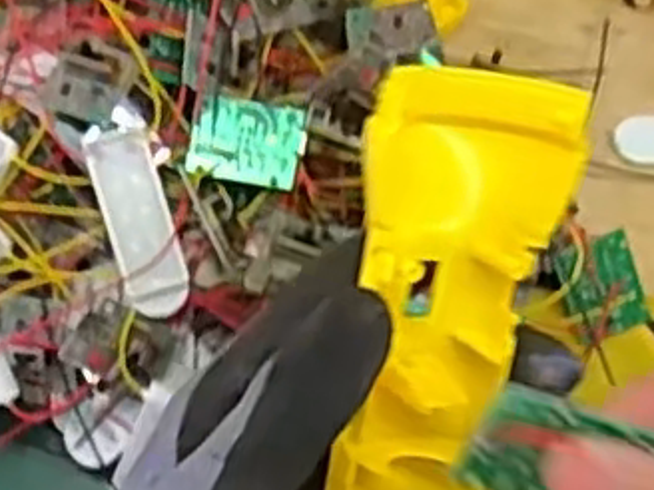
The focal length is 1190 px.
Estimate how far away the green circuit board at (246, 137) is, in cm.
37.5
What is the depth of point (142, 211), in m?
0.363
